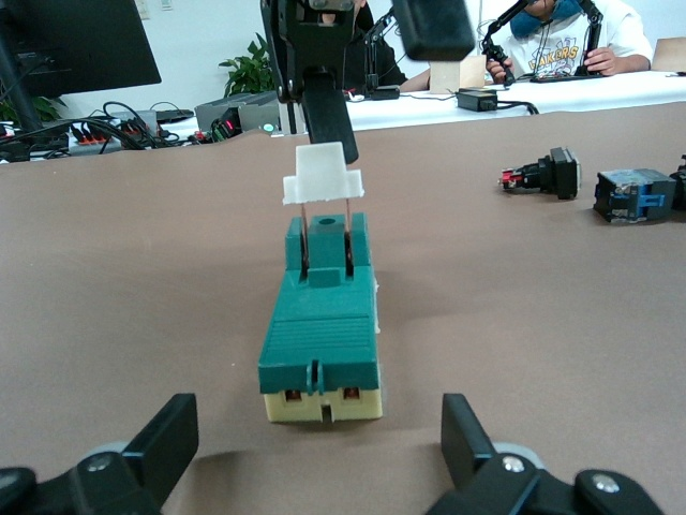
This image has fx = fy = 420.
**I want the one farther from the camera, the surface at (230, 264) or the load switch seen at (323, 323).**
the surface at (230, 264)

**how far is the load switch seen at (323, 323) from the surface at (230, 264) in real life**
5.8 in

**For this image, determine the depth of the surface at (413, 469).**
5.4 in

**Which sits further from the lens, the surface at (337, 153) or the surface at (84, 211)?**
the surface at (84, 211)

**Give me the depth of the surface at (155, 436).**
4.7 in

**Which sits closer to the camera, the surface at (416, 339) or the surface at (592, 395), in this frame?**
the surface at (592, 395)

**Length of the straight line joining the surface at (84, 211) and the surface at (413, 469)?**
17.0 in

